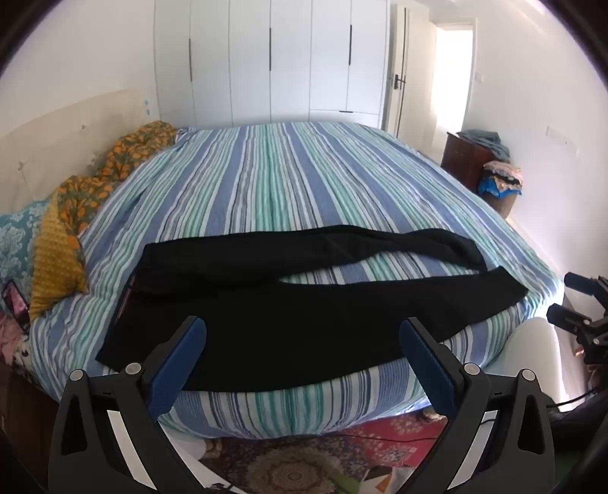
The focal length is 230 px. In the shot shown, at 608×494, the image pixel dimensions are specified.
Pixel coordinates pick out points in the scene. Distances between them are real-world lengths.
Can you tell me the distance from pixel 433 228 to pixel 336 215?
294 mm

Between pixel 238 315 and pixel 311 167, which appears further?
pixel 311 167

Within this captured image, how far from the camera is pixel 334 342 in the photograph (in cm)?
35.1

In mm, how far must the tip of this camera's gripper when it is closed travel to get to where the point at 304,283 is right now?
335

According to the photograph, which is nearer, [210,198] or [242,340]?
[242,340]

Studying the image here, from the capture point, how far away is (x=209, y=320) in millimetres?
374

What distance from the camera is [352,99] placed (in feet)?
6.713

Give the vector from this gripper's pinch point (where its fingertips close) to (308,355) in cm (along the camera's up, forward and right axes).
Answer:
(-12.3, 20.3, 1.1)

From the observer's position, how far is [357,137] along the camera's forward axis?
1.311 metres

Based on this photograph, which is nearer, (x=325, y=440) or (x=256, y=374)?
(x=256, y=374)

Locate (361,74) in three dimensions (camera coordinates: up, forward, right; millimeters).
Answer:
(1845, 1864, 617)

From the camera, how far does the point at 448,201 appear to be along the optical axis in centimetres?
73.3

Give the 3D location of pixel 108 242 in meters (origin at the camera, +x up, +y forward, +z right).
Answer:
(0.029, 0.523, -0.573)

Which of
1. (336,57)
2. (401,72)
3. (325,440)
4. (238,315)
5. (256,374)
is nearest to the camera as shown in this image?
(256,374)

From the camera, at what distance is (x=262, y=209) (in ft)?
2.148

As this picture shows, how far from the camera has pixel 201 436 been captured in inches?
11.31

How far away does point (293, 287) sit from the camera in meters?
0.439

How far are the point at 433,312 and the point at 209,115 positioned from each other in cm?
243.9

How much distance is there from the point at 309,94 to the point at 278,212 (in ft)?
6.492

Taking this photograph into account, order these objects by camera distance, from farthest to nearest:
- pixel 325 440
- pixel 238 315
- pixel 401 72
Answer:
pixel 401 72
pixel 325 440
pixel 238 315

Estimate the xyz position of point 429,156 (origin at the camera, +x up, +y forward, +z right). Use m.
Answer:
(1.406, 2.873, 1.878)

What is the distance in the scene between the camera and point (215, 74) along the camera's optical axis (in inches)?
65.41

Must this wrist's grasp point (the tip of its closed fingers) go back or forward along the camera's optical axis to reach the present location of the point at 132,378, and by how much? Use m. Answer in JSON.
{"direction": "back", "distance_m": 0.073}

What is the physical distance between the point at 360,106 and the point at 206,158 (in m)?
1.894

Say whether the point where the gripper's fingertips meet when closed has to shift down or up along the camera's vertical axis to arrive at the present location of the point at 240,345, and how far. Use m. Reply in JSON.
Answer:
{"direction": "down", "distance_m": 0.114}

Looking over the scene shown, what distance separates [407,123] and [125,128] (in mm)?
3057

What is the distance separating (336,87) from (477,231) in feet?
6.900
